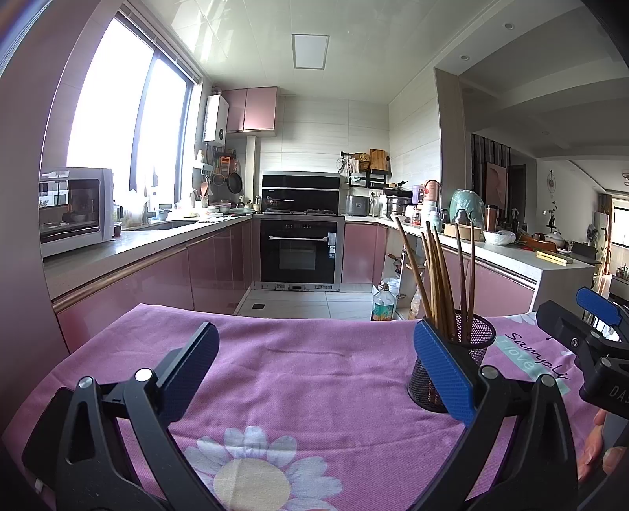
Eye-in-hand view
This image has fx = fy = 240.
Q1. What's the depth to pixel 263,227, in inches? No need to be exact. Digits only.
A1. 90

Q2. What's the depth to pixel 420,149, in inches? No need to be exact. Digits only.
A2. 76

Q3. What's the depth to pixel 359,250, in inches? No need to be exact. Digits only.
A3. 94

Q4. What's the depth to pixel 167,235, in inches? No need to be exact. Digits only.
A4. 31

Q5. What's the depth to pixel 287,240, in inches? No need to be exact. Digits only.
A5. 92

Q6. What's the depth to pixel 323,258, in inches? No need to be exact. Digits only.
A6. 94

